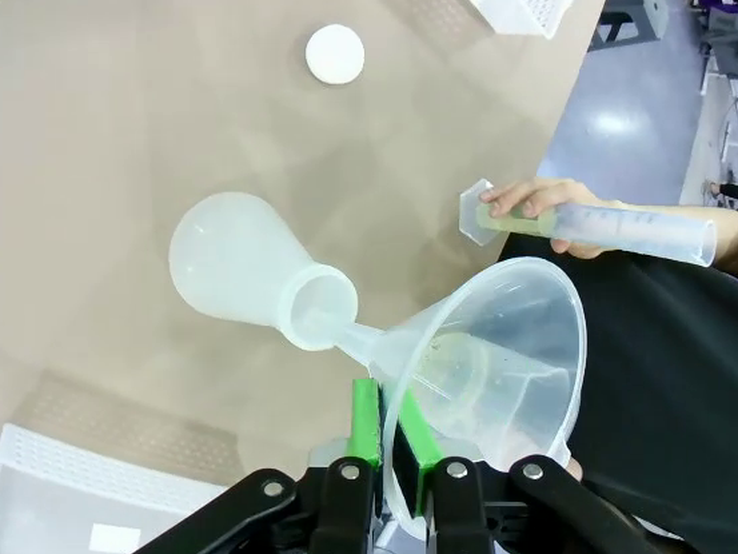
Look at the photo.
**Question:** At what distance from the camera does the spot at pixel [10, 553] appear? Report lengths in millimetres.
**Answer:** About 313 mm

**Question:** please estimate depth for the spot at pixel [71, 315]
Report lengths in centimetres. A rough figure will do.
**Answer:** About 33 cm

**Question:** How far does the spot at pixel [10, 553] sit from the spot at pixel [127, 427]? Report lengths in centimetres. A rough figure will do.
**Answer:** About 19 cm

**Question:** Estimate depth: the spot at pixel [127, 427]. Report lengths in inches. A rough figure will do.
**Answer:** About 15 in

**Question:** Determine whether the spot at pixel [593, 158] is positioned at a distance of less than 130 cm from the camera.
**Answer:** No

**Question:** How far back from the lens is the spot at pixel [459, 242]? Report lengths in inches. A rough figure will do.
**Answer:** About 22 in

